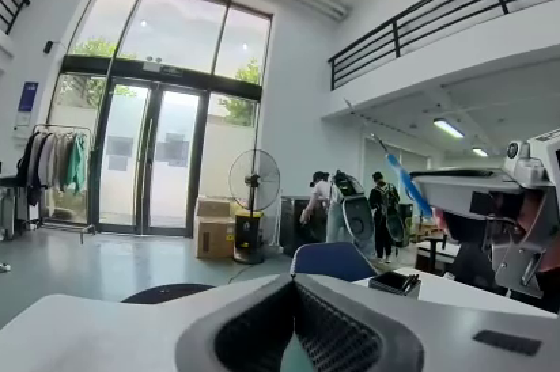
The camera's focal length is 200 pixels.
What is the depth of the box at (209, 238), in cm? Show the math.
True size ≈ 49.0 cm
Endpoints: (195, 238), (233, 238)
Size in the image = 233 - 195 = 38 px
Depth = focal length × true size / size in the image = 200 × 49.0 / 38 = 257.9 cm
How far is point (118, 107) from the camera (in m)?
2.616
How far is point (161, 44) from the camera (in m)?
2.872
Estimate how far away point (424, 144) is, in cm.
590.0
